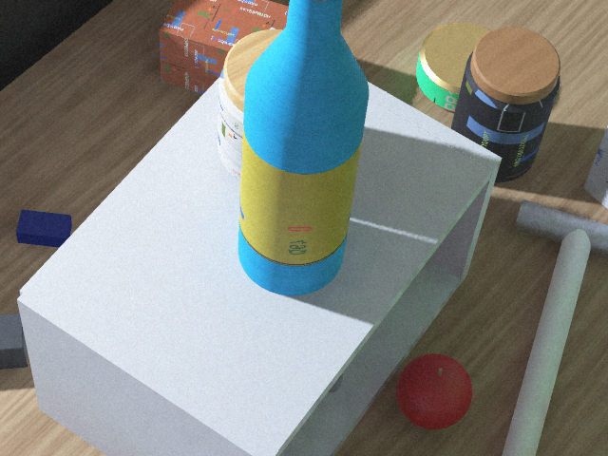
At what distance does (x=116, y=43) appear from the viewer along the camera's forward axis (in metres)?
1.375

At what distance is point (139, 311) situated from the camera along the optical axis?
3.363 ft

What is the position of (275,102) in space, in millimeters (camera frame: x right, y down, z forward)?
(-17, -74, 875)

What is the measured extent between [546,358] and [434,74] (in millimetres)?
291

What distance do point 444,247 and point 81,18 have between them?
448 mm

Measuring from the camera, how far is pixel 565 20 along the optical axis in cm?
142.4

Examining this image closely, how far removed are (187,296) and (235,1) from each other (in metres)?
0.377

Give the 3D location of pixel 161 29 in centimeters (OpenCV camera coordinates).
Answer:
(-12.4, -17.3, 129.3)

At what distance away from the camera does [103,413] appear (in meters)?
1.087

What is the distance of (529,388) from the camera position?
1.181m

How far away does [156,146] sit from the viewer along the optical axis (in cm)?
110.1

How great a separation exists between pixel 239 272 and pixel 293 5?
0.271 m

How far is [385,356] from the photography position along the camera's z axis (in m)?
1.200

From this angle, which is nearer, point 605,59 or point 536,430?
point 536,430

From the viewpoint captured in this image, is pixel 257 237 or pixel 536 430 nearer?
pixel 257 237

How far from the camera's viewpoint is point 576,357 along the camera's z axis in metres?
1.225

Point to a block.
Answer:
[43,228]

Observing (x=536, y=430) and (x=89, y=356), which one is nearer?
(x=89, y=356)
